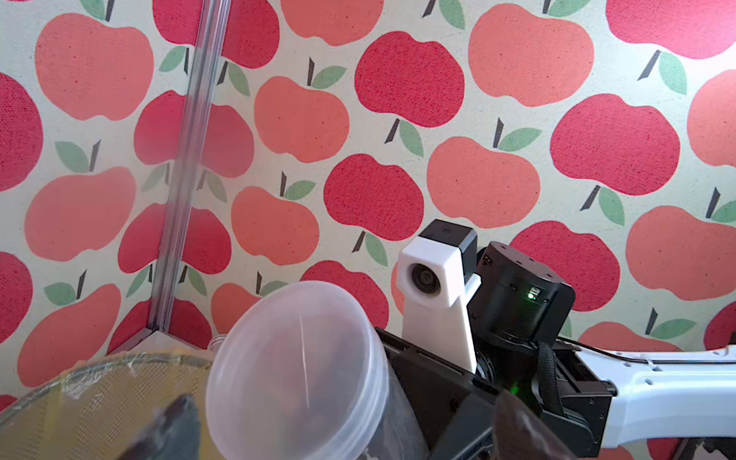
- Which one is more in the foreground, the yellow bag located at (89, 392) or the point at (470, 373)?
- The point at (470, 373).
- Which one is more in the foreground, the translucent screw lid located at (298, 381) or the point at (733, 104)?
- The translucent screw lid located at (298, 381).
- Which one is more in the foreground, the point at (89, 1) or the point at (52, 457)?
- The point at (52, 457).
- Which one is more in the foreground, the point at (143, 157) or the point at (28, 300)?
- The point at (28, 300).
